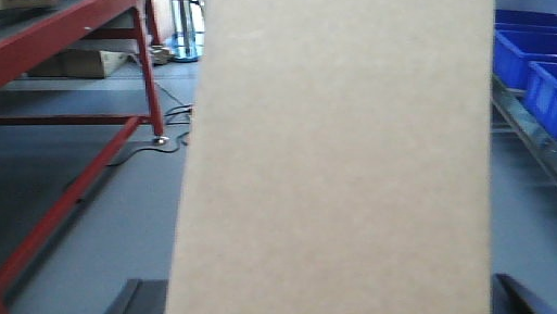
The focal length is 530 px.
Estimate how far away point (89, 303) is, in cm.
169.1
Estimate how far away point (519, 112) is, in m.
1.95
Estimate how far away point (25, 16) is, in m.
1.71
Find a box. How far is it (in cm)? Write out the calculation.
Position in the image: (332, 185)
Edge pixels: (182, 182), (488, 184)
Size in the image = √((488 − 182)² + (184 − 182)²) = 306 px
Physical size ≈ 4.6 cm
Depth = focal length × physical size ÷ size in the image = 530 × 4.6 ÷ 306 = 8.0 cm
